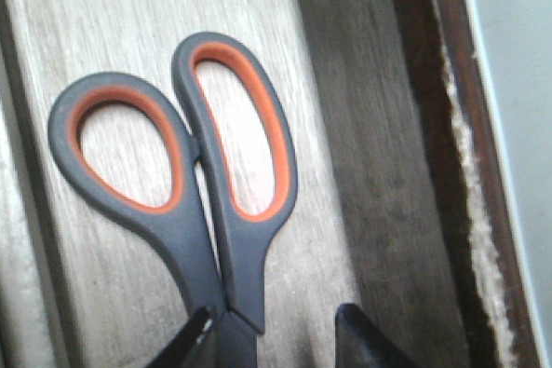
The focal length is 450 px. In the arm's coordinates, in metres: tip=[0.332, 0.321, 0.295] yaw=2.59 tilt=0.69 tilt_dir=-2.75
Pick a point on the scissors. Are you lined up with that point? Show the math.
Scissors: at (173, 227)
Spot straight below the gripper: (240, 331)
Gap right in the picture ≈ -0.023 m
Gap up in the picture ≈ 0.033 m
Picture right, in the arm's axes = (cos(yaw), sin(yaw)) = (cos(2.59), sin(2.59)) = (-0.852, 0.524)
Picture up, in the arm's axes = (-sin(yaw), cos(yaw)) = (-0.524, -0.852)
Move = gap right × picture right + gap up × picture up = -0.023 × (-0.852, 0.524) + 0.033 × (-0.524, -0.852) = (0.002, -0.040) m
New position = tip + move = (0.332, 0.321) + (0.002, -0.040) = (0.334, 0.281) m
Distance to move = √(0.002² + (-0.040)²) = 0.040 m
Lined up (within 0.02 m)? 0.040 ≥ 0.02, so no
